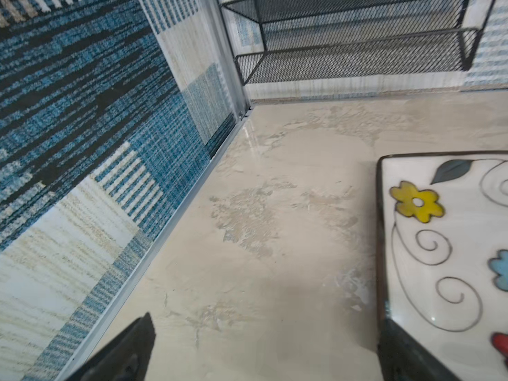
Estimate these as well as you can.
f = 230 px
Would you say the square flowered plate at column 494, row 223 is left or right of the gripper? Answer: Right
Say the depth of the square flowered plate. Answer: 20.2 centimetres
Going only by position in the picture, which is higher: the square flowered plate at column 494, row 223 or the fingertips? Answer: The square flowered plate at column 494, row 223
